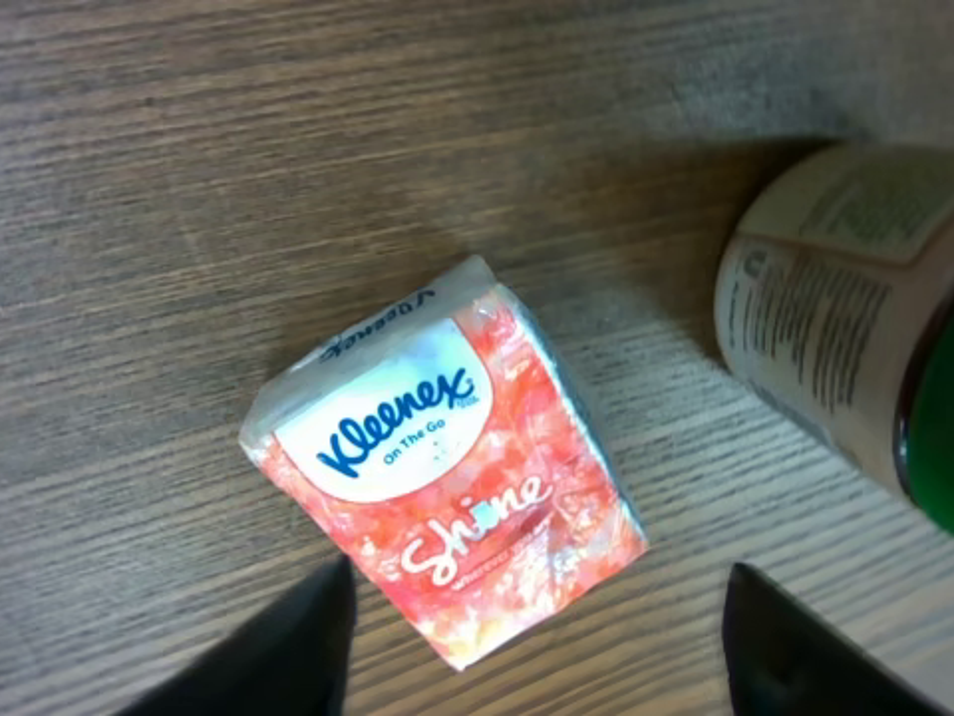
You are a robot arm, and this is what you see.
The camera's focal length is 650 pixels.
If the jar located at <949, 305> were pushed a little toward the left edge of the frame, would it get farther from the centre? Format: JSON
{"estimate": "no"}
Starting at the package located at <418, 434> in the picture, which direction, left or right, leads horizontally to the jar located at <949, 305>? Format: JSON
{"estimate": "right"}
